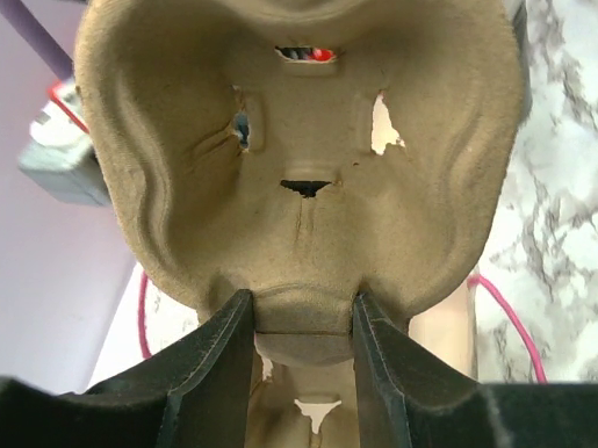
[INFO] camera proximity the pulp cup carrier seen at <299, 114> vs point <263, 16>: point <263, 16>
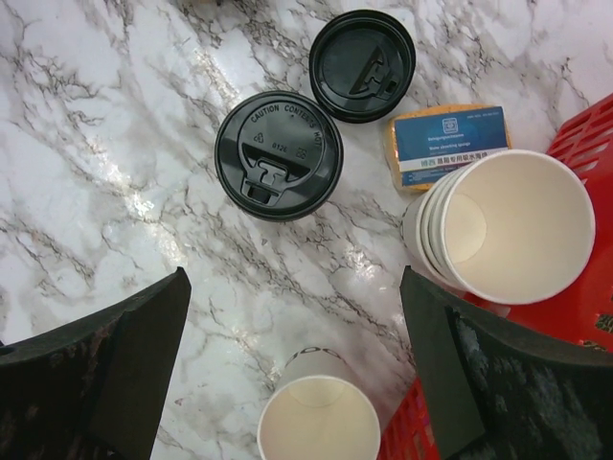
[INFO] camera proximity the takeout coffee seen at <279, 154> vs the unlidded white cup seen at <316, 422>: the takeout coffee
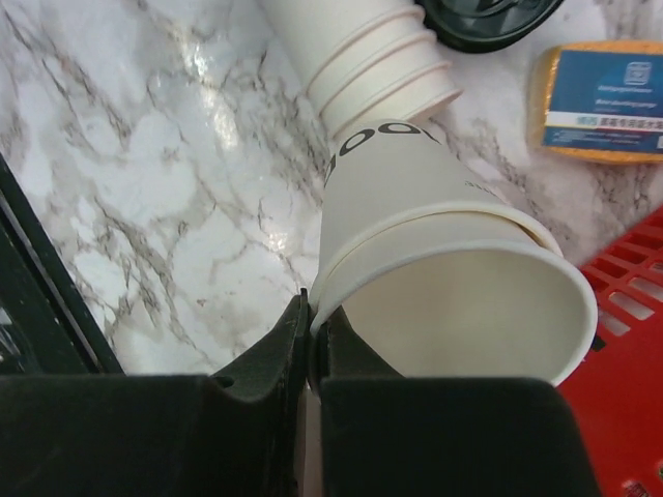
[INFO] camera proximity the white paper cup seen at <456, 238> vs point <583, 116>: the white paper cup seen at <456, 238>
